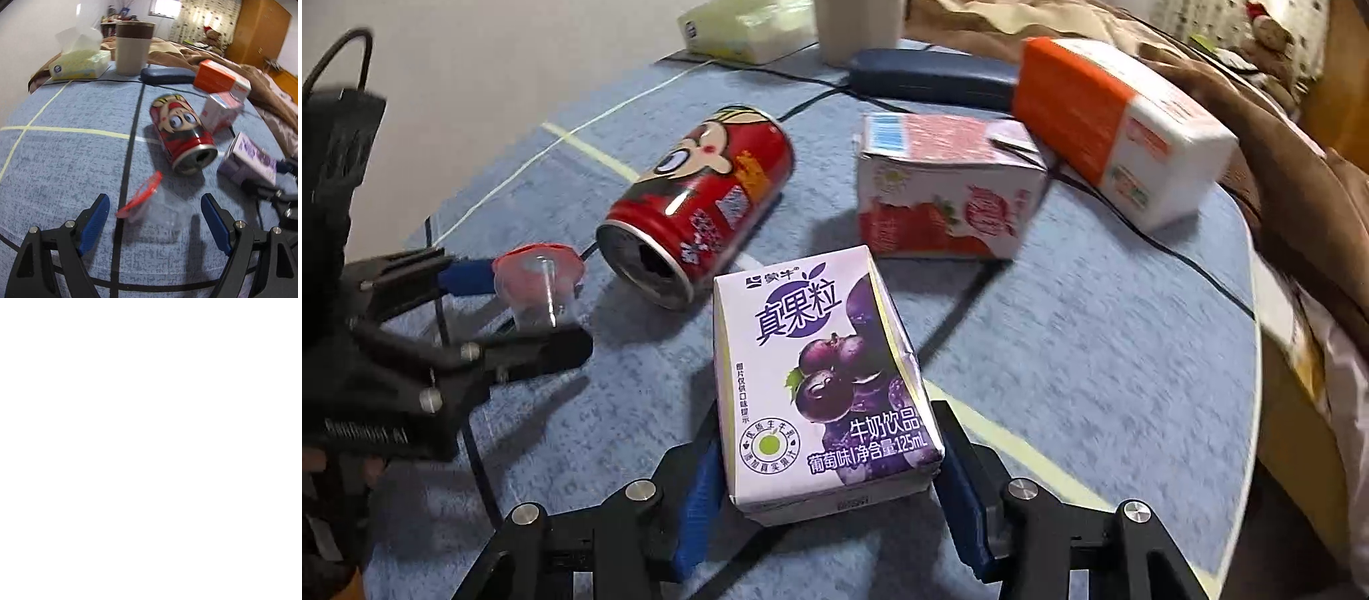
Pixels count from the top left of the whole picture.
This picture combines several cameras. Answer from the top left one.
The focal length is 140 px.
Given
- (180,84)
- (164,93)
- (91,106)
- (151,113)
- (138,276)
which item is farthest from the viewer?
(180,84)

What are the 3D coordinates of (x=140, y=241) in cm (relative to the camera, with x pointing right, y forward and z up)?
(-0.8, 9.7, -7.5)

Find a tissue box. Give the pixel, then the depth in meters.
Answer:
(81, 62), 0.233 meters

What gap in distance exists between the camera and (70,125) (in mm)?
167

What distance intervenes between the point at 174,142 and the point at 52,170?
12.7 cm

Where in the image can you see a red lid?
(146, 195)

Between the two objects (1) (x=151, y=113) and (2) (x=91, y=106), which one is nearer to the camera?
(1) (x=151, y=113)

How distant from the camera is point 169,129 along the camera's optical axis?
5.05 inches

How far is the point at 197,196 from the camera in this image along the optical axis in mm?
130

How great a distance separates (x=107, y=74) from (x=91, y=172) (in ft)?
0.839

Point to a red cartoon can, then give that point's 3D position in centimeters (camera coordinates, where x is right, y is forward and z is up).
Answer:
[182, 130], at (2.9, 12.1, 1.6)

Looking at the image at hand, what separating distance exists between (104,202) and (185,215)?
0.237ft

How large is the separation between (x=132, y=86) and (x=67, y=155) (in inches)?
7.12

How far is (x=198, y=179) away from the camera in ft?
0.467

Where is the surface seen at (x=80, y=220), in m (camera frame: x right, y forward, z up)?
(-0.043, 0.072, -0.044)

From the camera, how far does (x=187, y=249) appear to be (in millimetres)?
95

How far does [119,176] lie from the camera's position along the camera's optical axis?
13.3 centimetres

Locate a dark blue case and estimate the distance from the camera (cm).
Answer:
(168,75), 27.1 cm

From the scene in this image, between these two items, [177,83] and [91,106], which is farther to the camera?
[177,83]

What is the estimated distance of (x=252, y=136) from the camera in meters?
0.215

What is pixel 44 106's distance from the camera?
18.8 centimetres
